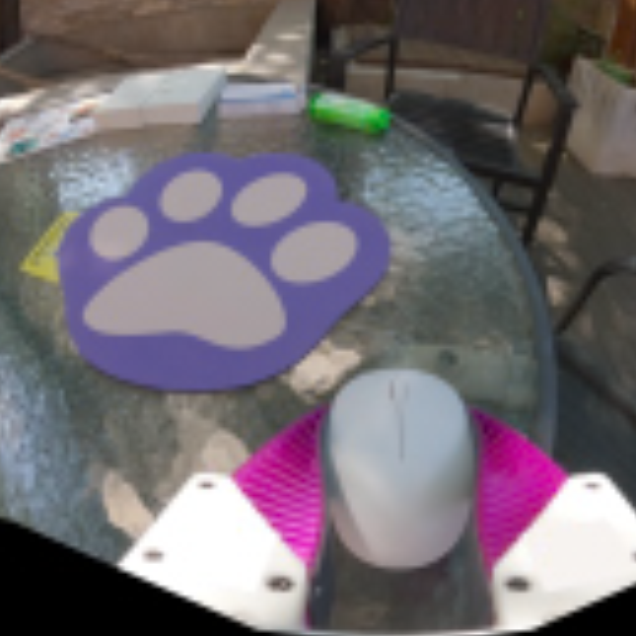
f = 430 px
- Need the closer of the point at (51, 76) and the point at (165, 332) to the camera.
- Comparing the point at (51, 76) with the point at (165, 332), the nearer to the camera is the point at (165, 332).
- In this photo, does the point at (303, 165) lie less than 20 cm from the point the shot was taken from? Write 1 for yes and 0 for no.
- 0
- Find the depth of the point at (549, 46).
- The point at (549, 46) lies at roughly 270.5 cm from the camera.
